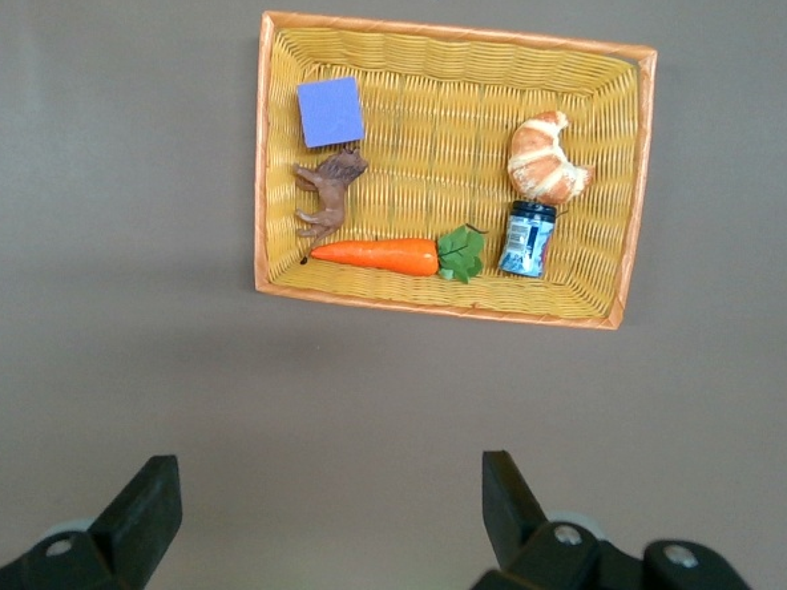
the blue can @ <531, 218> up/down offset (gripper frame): up: 73mm
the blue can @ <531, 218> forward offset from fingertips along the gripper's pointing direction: 390mm
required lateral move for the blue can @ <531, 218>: right
